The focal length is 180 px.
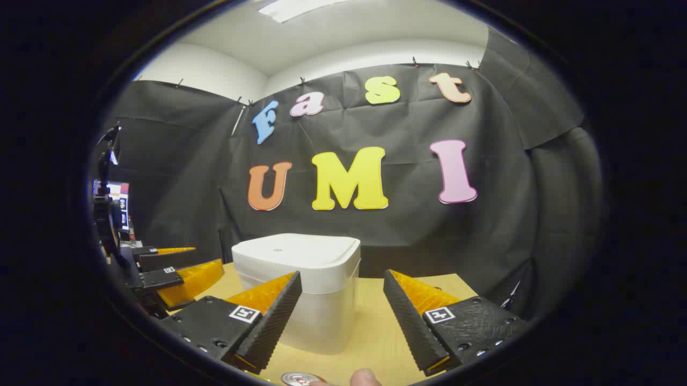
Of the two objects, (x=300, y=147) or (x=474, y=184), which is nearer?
(x=474, y=184)

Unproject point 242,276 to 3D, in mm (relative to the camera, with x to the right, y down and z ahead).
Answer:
(-174, 146, 223)

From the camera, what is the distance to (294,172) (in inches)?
33.25

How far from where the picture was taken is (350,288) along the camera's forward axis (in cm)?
25.3

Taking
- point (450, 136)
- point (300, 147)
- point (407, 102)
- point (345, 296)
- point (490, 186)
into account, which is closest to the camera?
point (345, 296)

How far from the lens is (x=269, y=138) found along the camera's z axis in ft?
3.11

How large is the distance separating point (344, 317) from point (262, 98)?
1589 millimetres

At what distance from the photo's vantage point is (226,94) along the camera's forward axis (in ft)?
3.38

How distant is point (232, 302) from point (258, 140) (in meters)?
1.17

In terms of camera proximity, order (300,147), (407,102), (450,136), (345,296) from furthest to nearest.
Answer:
1. (300,147)
2. (407,102)
3. (450,136)
4. (345,296)

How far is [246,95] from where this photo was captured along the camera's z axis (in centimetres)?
122.1

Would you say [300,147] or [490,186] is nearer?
[490,186]

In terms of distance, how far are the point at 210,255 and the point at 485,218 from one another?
1.59 meters

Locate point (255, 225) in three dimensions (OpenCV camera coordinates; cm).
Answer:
(-51.7, 16.3, 88.1)

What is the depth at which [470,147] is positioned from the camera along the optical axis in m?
0.56

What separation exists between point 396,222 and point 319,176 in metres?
0.42

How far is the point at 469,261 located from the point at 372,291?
448 millimetres

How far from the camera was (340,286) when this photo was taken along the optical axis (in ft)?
0.68

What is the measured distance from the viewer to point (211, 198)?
92.4 cm

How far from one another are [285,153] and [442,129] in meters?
0.82

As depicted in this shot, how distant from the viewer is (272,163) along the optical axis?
903 mm

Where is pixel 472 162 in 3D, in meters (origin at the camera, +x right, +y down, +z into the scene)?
(0.529, -0.179, 0.553)

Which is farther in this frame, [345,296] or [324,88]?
[324,88]
